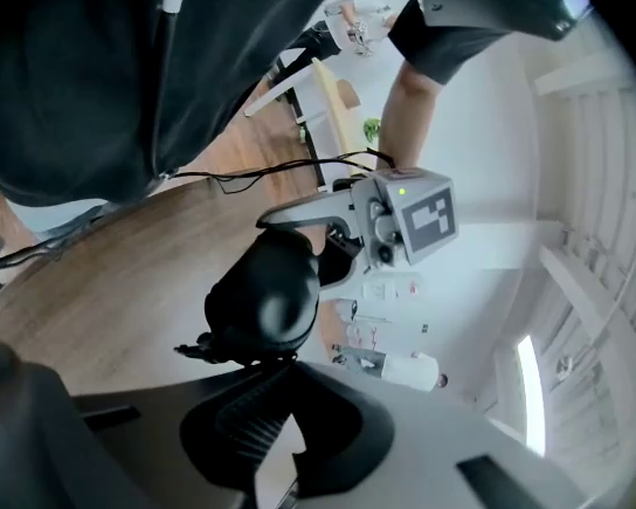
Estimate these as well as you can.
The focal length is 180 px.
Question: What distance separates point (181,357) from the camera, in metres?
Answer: Looks like 0.226 metres.

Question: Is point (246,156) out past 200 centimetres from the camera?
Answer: No.

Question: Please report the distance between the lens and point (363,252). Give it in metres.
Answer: The depth is 0.201 metres.

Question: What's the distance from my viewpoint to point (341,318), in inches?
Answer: About 112.1 inches.

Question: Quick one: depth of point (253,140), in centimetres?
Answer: Its depth is about 137.0 centimetres.

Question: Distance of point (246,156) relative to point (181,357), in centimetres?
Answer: About 152.1 centimetres.

